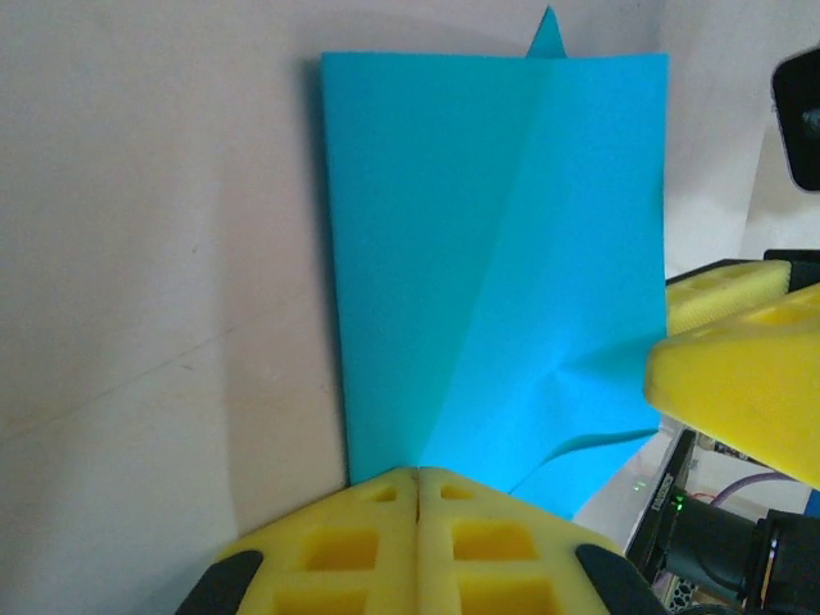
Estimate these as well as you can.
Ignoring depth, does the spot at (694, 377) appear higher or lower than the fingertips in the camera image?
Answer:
In the camera image, the spot at (694, 377) appears higher than the fingertips.
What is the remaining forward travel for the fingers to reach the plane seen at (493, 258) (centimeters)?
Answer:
2.0 cm along the approach axis.
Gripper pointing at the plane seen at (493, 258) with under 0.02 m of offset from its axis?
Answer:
Nope
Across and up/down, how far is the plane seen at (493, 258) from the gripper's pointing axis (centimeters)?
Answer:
Move 1.4 cm right and 3.9 cm up.
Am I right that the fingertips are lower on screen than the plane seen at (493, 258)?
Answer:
Yep.
